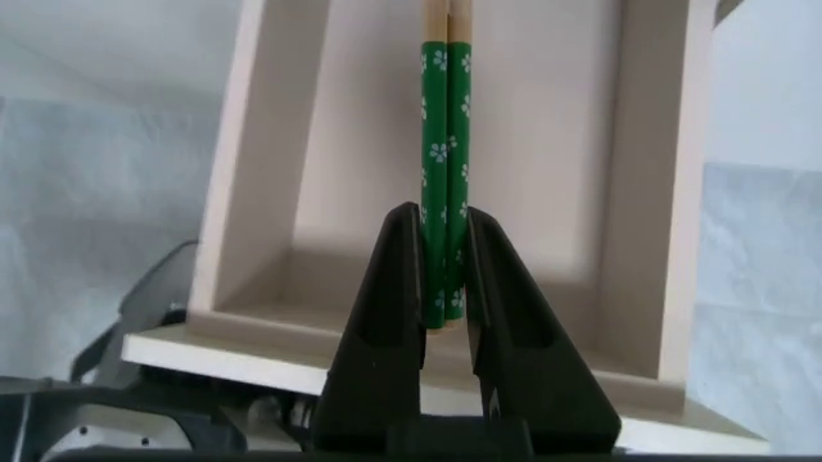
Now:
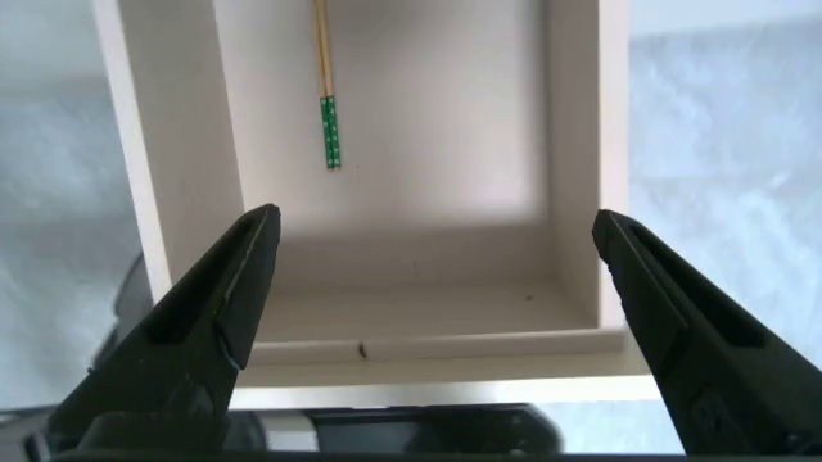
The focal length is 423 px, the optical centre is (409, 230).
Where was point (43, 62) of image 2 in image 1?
[159, 60]
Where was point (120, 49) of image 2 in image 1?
[255, 31]
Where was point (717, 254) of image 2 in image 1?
[749, 396]
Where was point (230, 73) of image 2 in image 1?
[322, 95]
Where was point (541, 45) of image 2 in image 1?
[608, 126]
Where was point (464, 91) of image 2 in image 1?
[530, 153]
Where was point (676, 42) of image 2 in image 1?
[715, 177]
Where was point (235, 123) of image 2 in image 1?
[314, 138]
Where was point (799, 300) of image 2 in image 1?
out of view
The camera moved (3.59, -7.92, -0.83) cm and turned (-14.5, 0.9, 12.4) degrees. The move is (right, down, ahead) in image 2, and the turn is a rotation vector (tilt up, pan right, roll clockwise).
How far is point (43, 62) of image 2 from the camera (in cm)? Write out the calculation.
Match in image 1: (159, 60)
Lens distortion: small
With the camera's turn undone = (159, 60) rotated by (14.5, -0.9, -12.4) degrees = (68, -12)
Disparity in y = -12 - 62 = -74 px
Pixels from centre = -12 - 230 = -242 px
Depth = (focal length · move down - pixels from centre · move ahead) / disparity = (423 · (-7.92) - (-242) · (-0.83)) / (-74) = (-3350.16 - 200.86) / (-74) = -3551.02 / (-74) = 48.0 cm
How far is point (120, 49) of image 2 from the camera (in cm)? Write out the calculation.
Match in image 1: (255, 31)
Lens distortion: small
With the camera's turn undone = (255, 31) rotated by (14.5, -0.9, -12.4) degrees = (163, -73)
Disparity in y = -73 - 49 = -122 px
Pixels from centre = -73 - 230 = -303 px
Depth = (focal length · move down - pixels from centre · move ahead) / disparity = (423 · (-7.92) - (-303) · (-0.83)) / (-122) = (-3350.16 - 251.49) / (-122) = -3601.65 / (-122) = 29.5 cm
